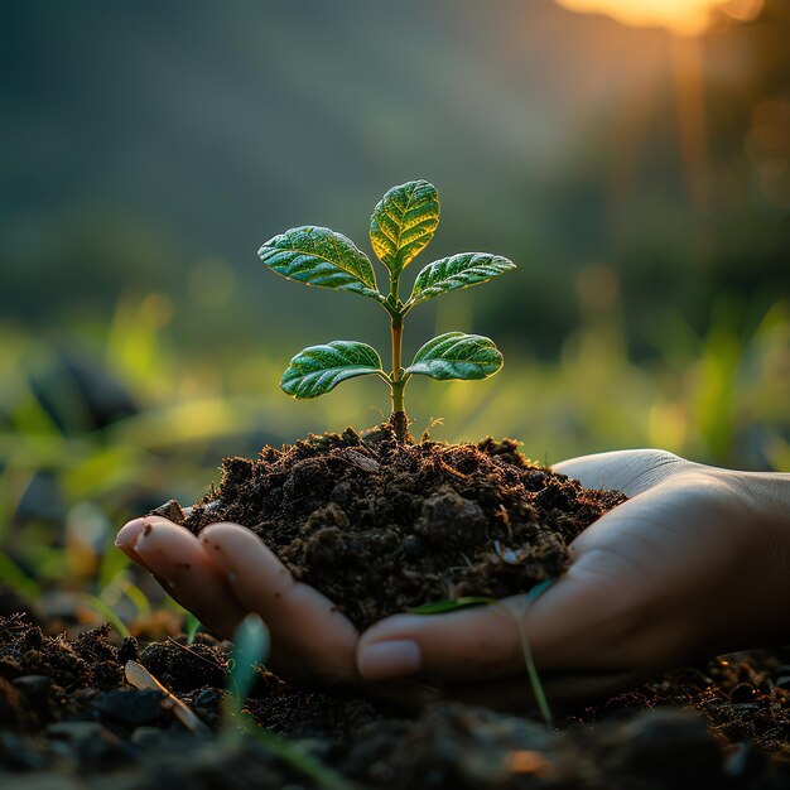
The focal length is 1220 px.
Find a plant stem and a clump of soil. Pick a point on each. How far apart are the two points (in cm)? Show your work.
Plant stem: pixel (398, 364), depth: about 33.7 cm
Clump of soil: pixel (404, 519), depth: about 30.1 cm
Difference across the image: about 3.9 cm
Depth difference = 33.7 - 30.1 = 3.6 cm
Straight-line distance = sqrt(difference across the image^2 + depth difference^2) = sqrt(3.9^2 + 3.6^2) = 5.3 cm
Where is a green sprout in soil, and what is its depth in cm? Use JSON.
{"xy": [359, 277], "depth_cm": 33.6}
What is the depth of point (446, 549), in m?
0.289
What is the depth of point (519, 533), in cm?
29.5
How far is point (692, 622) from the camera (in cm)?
30.5
